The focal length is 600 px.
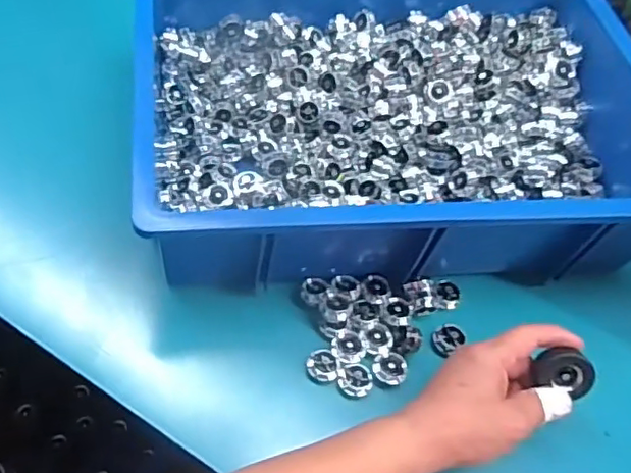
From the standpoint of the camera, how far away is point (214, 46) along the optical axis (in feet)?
1.982

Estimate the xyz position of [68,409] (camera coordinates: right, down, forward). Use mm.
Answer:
(-282, 198, 640)

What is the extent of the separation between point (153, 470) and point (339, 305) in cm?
25.1

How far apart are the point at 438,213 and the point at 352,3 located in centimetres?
27.8

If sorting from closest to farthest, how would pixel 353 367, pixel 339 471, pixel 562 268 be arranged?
1. pixel 339 471
2. pixel 353 367
3. pixel 562 268

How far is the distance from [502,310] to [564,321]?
0.200 feet

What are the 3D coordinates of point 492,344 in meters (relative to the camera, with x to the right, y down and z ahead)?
(0.117, 0.074, 0.443)

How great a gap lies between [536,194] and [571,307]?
10.8 centimetres

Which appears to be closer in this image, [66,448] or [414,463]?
[414,463]

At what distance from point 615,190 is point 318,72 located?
291 millimetres

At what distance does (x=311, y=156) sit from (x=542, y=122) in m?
0.224

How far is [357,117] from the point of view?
1.896 feet

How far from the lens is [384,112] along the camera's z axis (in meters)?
0.585

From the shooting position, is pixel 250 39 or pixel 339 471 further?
pixel 250 39

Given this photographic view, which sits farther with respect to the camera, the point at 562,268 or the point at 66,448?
the point at 66,448

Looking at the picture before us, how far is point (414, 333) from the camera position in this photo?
1.611 ft

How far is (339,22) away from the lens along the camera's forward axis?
2.073 ft

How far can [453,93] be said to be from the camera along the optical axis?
2.030ft

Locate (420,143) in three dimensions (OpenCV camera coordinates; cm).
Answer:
(9.2, -8.7, 58.5)

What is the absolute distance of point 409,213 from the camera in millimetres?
482

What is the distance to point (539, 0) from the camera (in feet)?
2.233

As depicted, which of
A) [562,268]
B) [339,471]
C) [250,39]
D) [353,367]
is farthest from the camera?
[250,39]

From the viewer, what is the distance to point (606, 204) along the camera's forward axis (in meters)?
0.493
